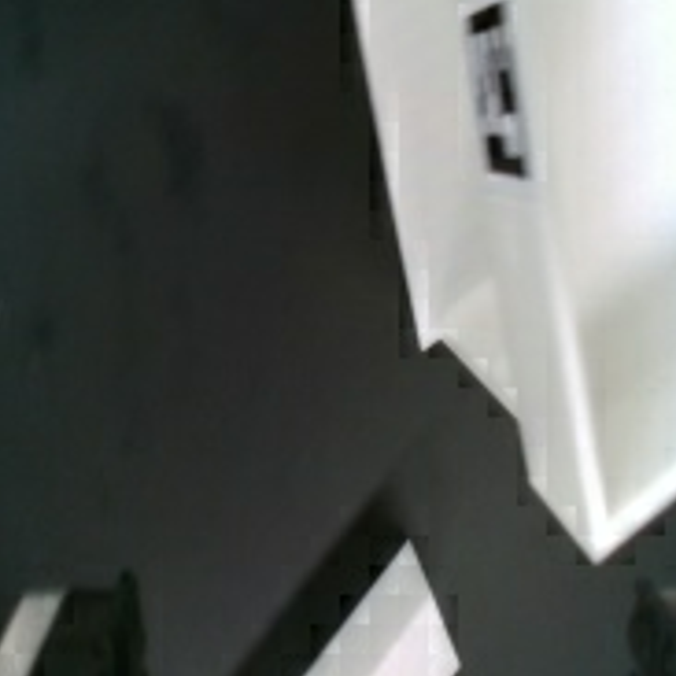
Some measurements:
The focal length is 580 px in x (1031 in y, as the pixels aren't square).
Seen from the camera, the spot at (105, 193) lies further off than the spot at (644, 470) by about 9.1 centimeters.
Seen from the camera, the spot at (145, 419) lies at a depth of 22.4 centimeters.
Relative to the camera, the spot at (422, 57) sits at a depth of 22.6 centimeters.
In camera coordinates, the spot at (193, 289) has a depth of 22.2 centimeters.
